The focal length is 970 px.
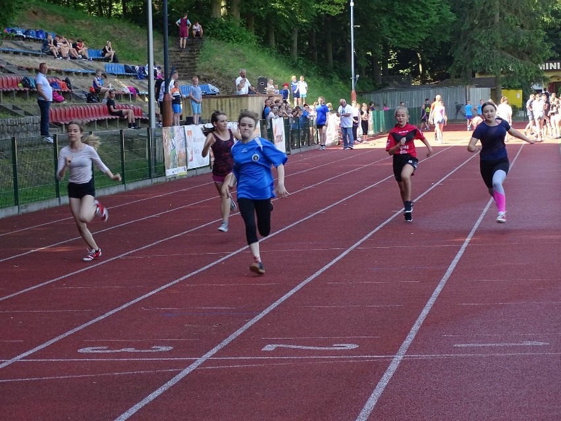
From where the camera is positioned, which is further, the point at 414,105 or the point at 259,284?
the point at 414,105

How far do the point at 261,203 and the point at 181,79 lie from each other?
1523 inches

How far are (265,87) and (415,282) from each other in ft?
114

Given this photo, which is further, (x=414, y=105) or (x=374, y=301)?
(x=414, y=105)

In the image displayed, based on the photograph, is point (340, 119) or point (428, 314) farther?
point (340, 119)

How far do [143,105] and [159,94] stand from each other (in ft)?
14.7

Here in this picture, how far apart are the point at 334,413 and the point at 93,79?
100 feet

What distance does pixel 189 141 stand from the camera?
89.0 feet

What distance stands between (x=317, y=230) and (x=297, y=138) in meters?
22.8

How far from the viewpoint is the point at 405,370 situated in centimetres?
672

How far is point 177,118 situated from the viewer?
3089 cm

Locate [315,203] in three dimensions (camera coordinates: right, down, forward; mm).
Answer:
(679, -127, 18734)

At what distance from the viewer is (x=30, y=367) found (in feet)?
23.6

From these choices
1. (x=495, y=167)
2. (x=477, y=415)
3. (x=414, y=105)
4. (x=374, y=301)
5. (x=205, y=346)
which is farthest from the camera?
(x=414, y=105)

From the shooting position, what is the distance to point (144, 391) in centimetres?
646

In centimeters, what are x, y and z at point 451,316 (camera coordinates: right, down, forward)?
(149, 92, 846)

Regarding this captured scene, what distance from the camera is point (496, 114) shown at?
1454cm

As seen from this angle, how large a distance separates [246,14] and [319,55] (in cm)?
1440

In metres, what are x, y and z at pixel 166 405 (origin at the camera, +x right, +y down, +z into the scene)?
(-0.72, 1.22, 6.11)

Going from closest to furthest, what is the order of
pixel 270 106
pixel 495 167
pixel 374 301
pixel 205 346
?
pixel 205 346, pixel 374 301, pixel 495 167, pixel 270 106

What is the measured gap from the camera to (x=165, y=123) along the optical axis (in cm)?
2852

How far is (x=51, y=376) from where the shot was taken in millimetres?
6930

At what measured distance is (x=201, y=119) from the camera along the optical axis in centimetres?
3394
